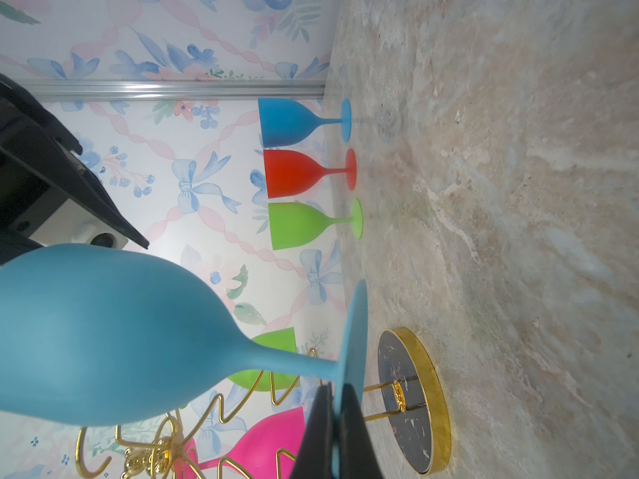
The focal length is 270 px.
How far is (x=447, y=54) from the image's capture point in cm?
22.3

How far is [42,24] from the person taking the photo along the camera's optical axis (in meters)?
0.58

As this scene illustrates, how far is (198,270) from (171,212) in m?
0.16

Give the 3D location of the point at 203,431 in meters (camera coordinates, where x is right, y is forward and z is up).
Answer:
(-0.274, 0.646, -0.428)

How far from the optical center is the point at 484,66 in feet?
0.61

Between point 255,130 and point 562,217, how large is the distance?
0.78m

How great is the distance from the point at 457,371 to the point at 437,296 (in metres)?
0.07

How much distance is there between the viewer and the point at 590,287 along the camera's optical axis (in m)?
0.13

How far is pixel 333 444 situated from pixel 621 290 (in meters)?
0.15

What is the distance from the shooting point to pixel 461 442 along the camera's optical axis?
0.24 meters

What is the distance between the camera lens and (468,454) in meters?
0.24

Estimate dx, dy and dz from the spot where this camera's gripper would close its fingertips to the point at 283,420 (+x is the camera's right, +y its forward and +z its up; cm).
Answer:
(-5.6, 29.8, -19.5)

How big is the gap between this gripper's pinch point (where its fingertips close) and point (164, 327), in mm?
62

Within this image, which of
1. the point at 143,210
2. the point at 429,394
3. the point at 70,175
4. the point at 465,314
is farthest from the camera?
the point at 143,210

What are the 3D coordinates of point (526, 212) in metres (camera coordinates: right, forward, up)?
(0.130, 0.161, 0.016)

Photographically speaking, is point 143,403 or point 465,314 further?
point 465,314

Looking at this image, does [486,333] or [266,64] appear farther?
[266,64]

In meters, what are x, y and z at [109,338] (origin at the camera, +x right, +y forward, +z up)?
(-0.067, 0.089, -0.030)

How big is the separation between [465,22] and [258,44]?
610 mm

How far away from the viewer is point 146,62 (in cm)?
69.0

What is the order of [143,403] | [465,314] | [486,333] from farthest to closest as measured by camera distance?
[465,314] > [486,333] > [143,403]

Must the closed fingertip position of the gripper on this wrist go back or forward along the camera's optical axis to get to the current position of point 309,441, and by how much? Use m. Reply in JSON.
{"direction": "back", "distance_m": 0.026}

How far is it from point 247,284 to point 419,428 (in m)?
0.53

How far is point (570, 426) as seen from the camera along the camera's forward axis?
0.467ft

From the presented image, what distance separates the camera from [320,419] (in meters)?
0.07

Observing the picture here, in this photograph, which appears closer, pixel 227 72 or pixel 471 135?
pixel 471 135

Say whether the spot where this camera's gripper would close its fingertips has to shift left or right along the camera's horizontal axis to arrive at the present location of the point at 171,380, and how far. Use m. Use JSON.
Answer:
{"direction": "left", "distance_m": 0.055}
